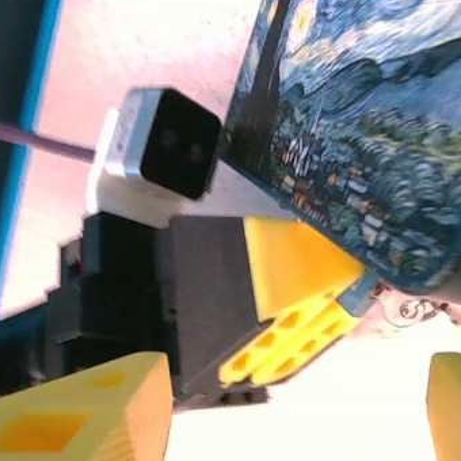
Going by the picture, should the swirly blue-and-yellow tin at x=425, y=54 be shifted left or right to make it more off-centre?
Right

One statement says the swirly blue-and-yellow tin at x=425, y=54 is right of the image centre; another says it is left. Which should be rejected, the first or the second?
The second

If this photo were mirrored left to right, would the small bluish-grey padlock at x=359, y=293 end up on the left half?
Yes

